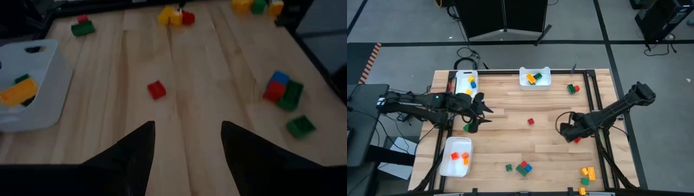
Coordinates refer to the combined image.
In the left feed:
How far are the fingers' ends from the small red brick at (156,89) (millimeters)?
Approx. 280 mm.
